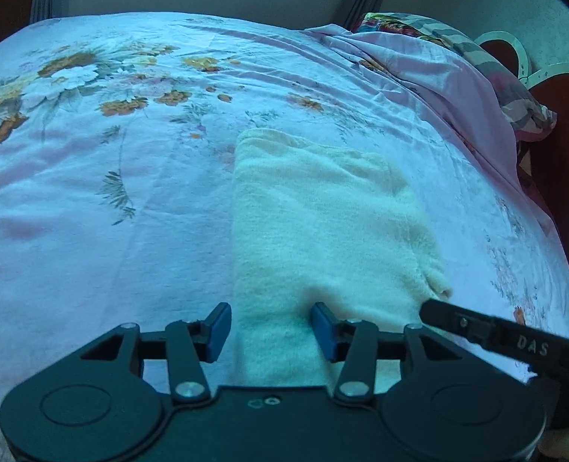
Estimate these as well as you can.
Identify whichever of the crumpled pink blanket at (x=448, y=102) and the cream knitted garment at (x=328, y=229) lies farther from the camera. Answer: crumpled pink blanket
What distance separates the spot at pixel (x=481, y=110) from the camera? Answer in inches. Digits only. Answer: 21.7
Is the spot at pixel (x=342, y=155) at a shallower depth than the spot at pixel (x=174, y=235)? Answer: no
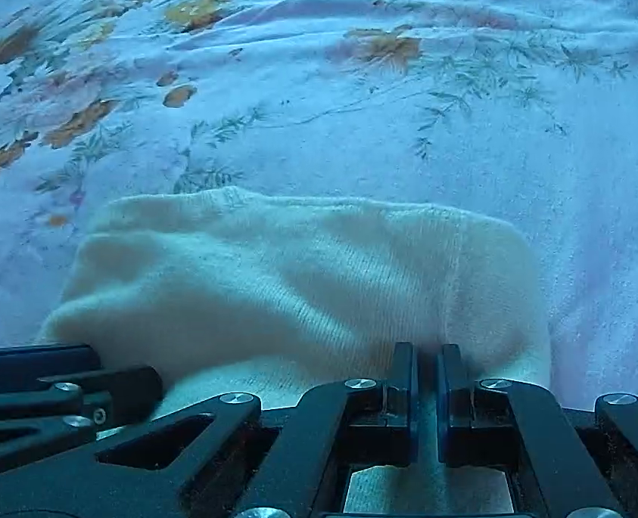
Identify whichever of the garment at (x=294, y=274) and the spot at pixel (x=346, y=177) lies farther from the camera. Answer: spot at pixel (x=346, y=177)
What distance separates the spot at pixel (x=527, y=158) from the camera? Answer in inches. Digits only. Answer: 8.7
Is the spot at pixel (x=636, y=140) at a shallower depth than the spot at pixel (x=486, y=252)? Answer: no
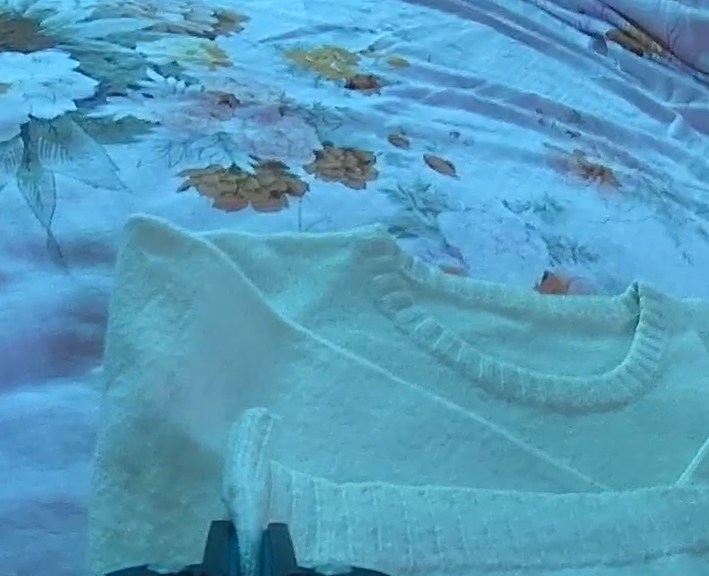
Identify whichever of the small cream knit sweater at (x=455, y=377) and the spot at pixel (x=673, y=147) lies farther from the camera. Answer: spot at pixel (x=673, y=147)
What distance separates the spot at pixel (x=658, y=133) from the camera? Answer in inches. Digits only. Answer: 24.4
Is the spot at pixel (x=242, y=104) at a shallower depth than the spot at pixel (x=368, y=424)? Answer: no
